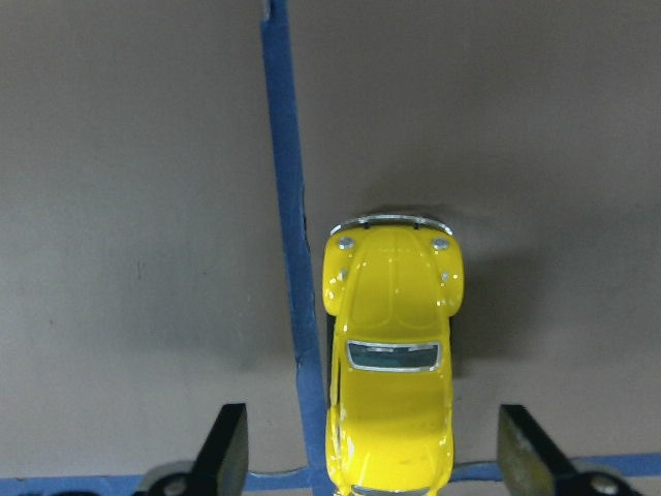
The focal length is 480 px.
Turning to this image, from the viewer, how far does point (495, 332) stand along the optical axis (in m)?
0.183

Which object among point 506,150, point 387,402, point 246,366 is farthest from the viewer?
point 246,366

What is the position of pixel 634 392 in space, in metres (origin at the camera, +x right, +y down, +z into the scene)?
(0.116, 0.056, 0.184)

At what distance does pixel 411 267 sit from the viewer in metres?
0.152

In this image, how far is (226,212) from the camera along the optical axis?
0.179 metres

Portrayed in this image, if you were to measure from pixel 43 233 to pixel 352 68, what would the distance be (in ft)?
0.436

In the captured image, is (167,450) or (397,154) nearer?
(397,154)

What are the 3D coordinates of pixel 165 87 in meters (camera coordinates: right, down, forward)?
(-0.061, -0.058, 0.172)

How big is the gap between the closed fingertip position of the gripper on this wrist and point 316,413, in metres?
0.038

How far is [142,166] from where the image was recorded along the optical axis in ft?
0.583

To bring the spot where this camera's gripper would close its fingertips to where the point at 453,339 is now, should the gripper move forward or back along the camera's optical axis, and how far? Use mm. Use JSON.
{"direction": "forward", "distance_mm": 24}

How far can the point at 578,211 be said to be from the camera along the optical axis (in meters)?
0.173

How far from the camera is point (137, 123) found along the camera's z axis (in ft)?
0.573

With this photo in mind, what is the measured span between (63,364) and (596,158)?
0.220m

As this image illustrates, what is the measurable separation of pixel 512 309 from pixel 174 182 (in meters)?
0.136

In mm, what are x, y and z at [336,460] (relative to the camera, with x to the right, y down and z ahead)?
(0, 71, 159)

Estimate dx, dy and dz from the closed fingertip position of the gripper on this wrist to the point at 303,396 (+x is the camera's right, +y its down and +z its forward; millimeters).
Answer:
(-25, 1, 31)

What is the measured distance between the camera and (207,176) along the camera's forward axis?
0.177 metres

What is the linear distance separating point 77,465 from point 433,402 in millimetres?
157

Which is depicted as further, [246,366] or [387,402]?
[246,366]

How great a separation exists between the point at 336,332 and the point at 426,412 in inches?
1.46

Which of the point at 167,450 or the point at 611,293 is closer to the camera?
the point at 611,293

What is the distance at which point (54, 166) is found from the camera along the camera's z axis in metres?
0.179

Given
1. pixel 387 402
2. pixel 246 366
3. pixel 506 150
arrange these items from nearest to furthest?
pixel 387 402
pixel 506 150
pixel 246 366

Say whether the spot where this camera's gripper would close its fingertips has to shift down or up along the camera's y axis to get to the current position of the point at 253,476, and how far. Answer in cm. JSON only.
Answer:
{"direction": "down", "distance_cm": 3.7}

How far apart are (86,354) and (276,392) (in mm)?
78

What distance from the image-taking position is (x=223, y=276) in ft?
0.603
